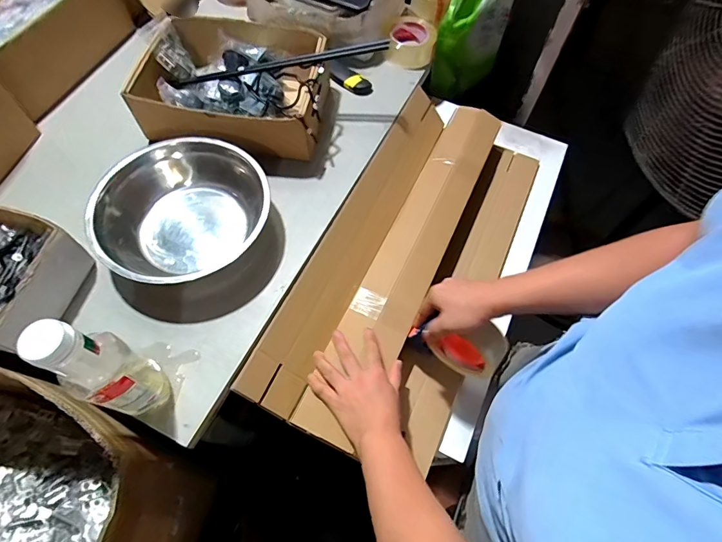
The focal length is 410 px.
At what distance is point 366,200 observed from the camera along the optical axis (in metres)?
0.700

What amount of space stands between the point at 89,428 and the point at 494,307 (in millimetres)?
495

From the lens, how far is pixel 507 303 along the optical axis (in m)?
0.467

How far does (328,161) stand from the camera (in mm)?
733

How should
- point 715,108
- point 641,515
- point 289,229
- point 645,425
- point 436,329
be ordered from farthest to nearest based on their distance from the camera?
point 715,108 → point 289,229 → point 436,329 → point 645,425 → point 641,515

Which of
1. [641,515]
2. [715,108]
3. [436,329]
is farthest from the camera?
[715,108]

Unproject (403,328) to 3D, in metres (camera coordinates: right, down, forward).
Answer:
(0.063, 0.086, 0.608)

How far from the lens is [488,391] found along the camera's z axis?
2.094ft

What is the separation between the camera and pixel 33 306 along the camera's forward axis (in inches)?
20.53

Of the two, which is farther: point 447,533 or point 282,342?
point 282,342

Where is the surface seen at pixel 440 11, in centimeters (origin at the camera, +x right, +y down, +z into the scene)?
(16.8, -54.7, 86.0)

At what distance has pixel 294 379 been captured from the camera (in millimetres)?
611

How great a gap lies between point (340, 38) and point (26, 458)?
97.4 centimetres

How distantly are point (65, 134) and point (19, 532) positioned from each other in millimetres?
679

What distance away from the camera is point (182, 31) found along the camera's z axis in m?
0.772

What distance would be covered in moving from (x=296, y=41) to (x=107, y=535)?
31.10 inches

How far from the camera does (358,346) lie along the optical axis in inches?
22.64

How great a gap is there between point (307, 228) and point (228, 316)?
0.188 m

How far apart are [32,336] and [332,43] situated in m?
0.748

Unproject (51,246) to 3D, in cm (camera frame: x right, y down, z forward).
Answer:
(-41.1, -3.3, 54.2)

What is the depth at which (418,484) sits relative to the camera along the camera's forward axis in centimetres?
42.3

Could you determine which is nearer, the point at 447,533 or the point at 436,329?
the point at 447,533

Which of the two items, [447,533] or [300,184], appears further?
[300,184]
